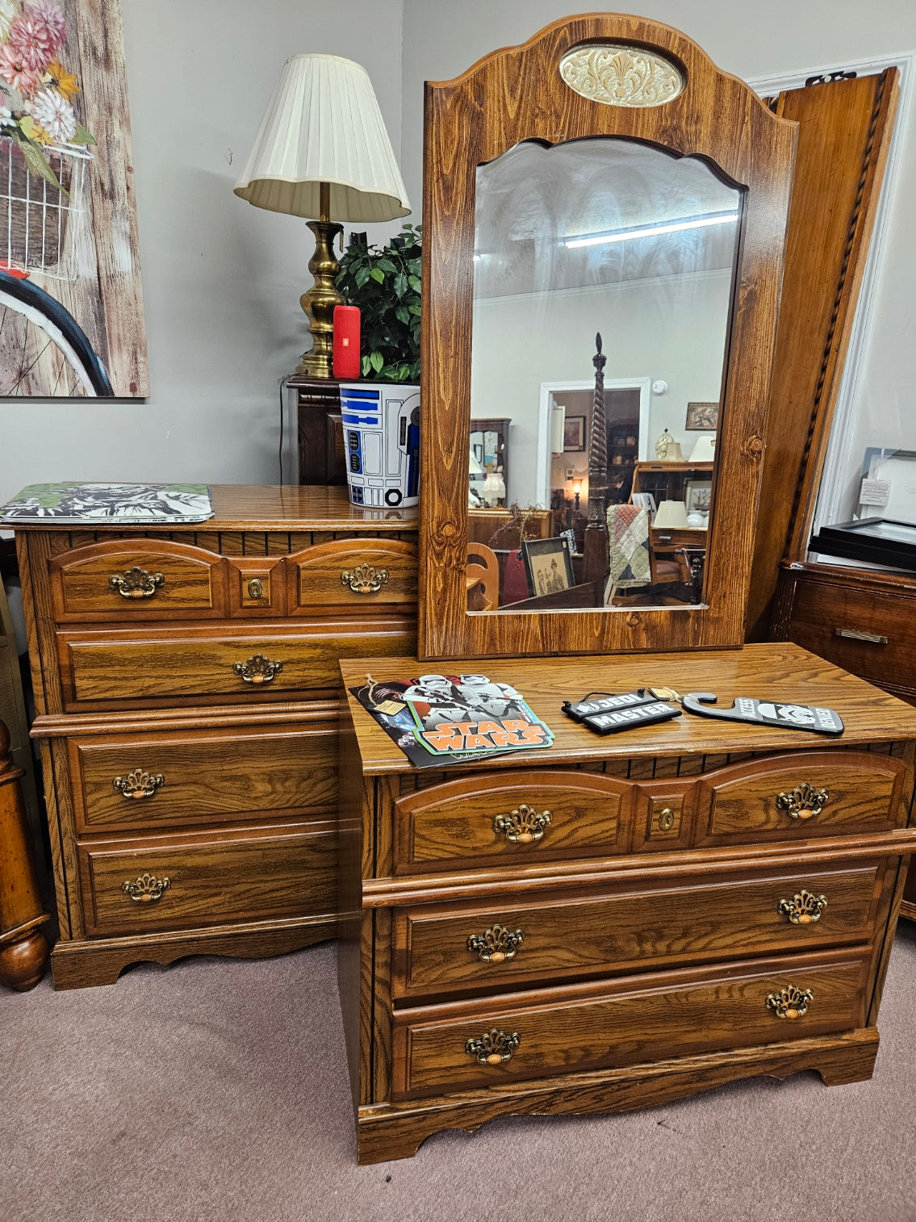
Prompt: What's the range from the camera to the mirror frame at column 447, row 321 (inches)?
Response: 64.0

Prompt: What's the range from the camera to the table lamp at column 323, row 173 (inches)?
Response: 75.5

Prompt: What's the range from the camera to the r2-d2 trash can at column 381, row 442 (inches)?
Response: 74.4

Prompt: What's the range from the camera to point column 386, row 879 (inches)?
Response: 58.6

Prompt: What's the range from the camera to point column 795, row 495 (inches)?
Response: 86.6

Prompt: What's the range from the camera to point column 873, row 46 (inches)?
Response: 80.1

